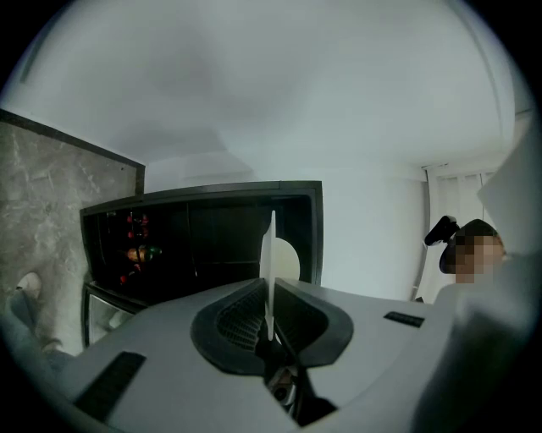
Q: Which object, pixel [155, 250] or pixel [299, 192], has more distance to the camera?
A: Pixel [155, 250] is further.
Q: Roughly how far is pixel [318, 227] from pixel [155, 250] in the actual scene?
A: Roughly 0.674 metres.
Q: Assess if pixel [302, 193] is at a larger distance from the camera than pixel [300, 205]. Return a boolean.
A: False
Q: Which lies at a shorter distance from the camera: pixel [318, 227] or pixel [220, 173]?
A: Pixel [318, 227] is closer to the camera.
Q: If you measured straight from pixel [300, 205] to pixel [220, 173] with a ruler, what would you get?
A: Looks like 0.496 metres.
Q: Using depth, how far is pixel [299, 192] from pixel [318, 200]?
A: ~0.052 metres
